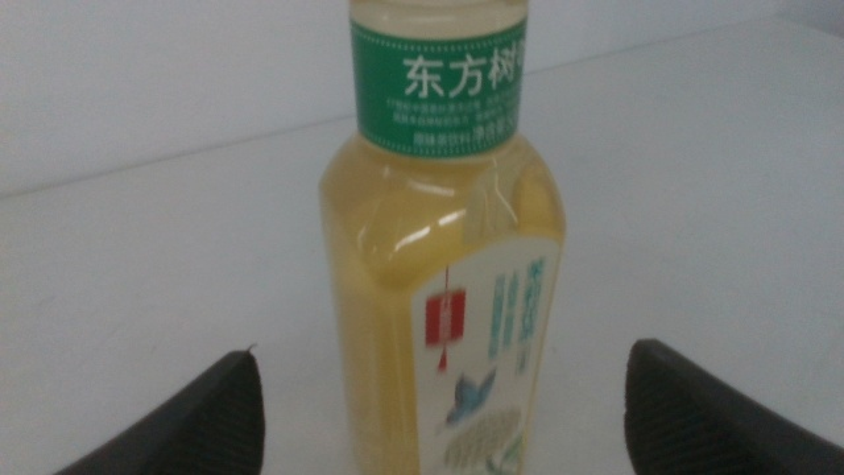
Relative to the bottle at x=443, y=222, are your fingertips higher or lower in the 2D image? lower
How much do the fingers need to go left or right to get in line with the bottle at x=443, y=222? right: 0.003 metres
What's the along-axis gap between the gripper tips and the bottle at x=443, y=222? 0.080 metres
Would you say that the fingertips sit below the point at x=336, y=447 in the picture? no
